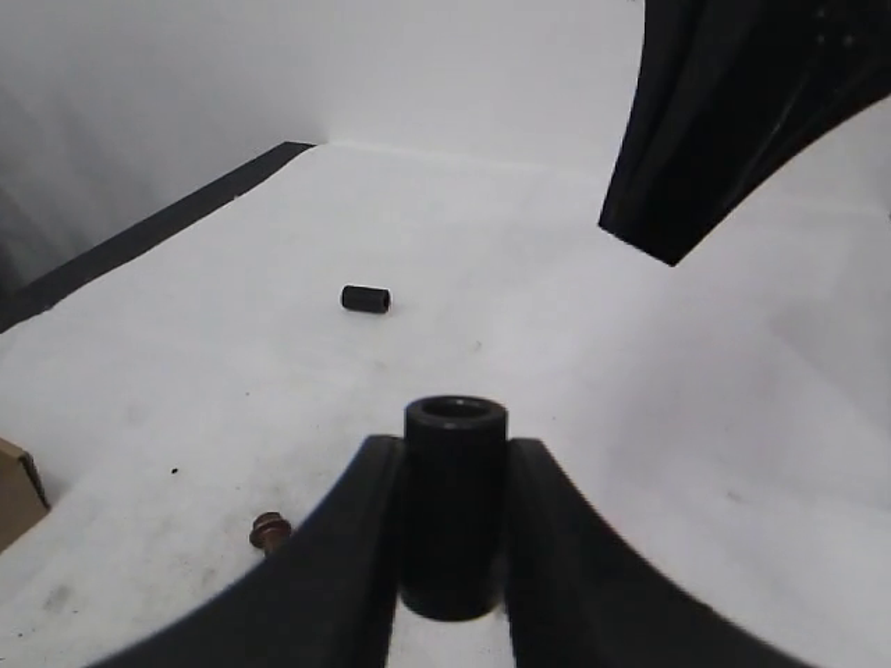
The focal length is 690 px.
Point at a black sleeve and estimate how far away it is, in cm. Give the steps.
Location: (454, 501)
Edge pixels: (450, 621), (457, 396)
Size in pixels = √((457 - 450)² + (621 - 396)²) = 225 px
Real size ≈ 3.5 cm
Depth = focal length × real size / size in pixels = 690 × 3.5 / 225 = 10.7 cm
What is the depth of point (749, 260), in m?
0.54
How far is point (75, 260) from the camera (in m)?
0.61
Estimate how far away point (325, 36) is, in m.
0.73
